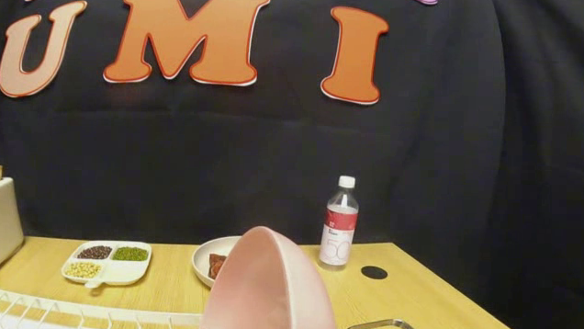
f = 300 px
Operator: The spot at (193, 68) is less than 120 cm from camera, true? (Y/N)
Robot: Y
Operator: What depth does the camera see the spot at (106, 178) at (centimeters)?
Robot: Estimated at 58.8 cm.
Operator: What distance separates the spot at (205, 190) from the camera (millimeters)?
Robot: It's about 647 mm away.
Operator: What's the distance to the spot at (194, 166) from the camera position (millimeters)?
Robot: Approximately 635 mm.
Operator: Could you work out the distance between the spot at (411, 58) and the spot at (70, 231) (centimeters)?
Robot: Approximately 100.4 cm.
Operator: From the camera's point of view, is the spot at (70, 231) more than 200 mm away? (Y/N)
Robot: Y
